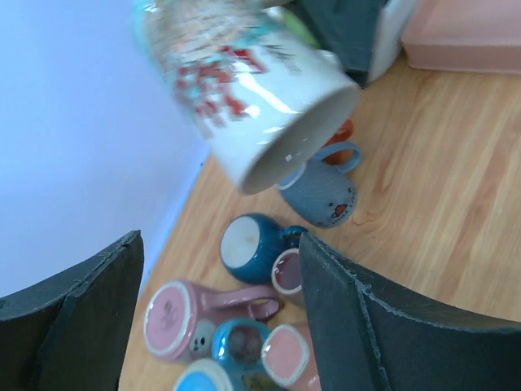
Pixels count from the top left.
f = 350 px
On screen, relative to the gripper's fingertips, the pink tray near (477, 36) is higher.
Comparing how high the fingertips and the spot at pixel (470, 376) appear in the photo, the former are higher.
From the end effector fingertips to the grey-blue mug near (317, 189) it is 235 millimeters.
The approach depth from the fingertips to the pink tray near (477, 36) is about 268 millimeters.
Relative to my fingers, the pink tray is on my right.
